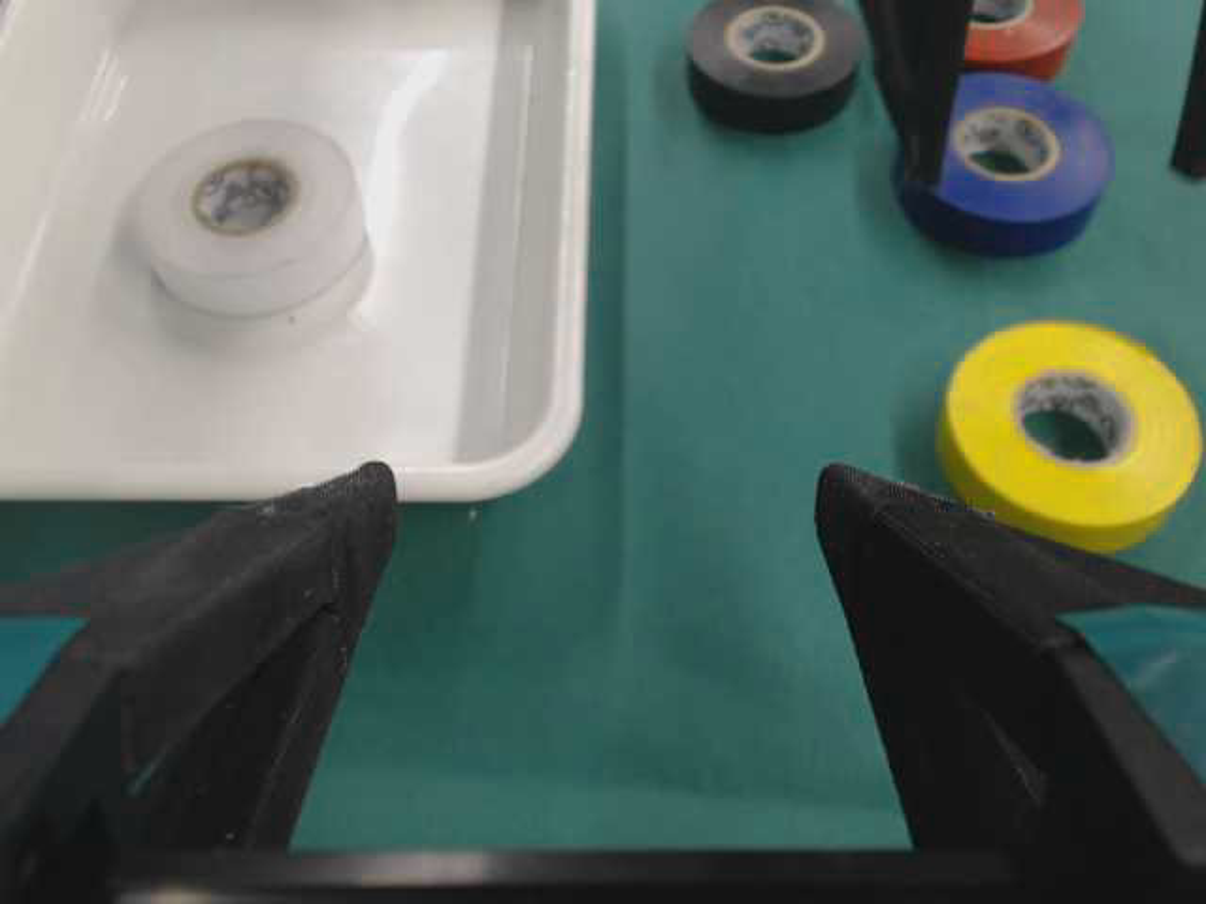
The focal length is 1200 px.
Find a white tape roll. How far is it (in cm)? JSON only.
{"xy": [249, 221], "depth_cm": 42.0}
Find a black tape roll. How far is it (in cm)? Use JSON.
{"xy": [773, 64], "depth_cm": 45.2}
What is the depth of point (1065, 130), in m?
0.427
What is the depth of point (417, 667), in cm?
34.1
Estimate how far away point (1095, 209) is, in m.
0.431
